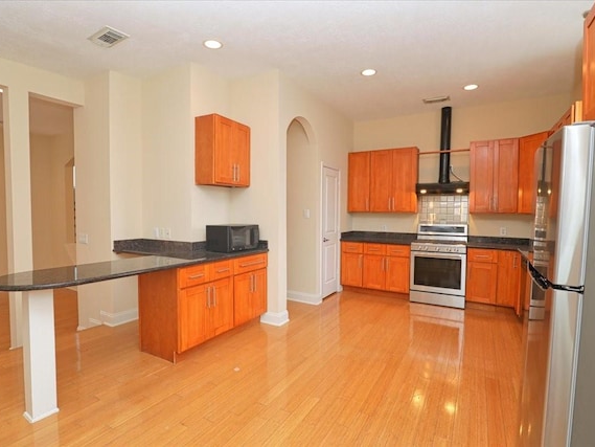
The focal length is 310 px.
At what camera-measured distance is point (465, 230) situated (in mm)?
4799

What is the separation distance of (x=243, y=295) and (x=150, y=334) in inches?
37.8

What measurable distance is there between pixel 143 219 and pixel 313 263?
2.34m

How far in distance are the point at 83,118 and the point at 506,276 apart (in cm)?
581

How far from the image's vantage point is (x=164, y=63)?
3.37 meters

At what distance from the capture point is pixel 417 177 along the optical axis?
200 inches

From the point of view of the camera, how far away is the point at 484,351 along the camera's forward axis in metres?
3.04

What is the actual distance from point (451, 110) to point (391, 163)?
1196 mm

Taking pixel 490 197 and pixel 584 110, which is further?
pixel 490 197

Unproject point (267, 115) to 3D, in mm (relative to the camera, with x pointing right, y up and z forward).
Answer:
(-353, 1262, 3627)

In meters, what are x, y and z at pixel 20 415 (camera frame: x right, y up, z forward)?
(-1.84, -1.27, 2.09)

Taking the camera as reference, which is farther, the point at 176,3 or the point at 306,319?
the point at 306,319

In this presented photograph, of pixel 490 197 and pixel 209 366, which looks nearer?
pixel 209 366

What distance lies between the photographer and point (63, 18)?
8.35 ft

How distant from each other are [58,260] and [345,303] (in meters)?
5.62

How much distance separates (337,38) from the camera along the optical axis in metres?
2.82

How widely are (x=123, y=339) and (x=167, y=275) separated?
1132mm

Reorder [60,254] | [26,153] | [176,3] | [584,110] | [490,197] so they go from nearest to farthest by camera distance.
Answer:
[584,110]
[176,3]
[26,153]
[490,197]
[60,254]

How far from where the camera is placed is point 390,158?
5043 mm

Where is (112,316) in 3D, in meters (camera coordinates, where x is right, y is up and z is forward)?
(-2.19, -1.10, 3.70)

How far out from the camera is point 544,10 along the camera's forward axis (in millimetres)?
2401

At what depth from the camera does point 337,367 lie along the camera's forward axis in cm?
272

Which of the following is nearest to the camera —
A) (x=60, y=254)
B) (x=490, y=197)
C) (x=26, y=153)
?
(x=26, y=153)
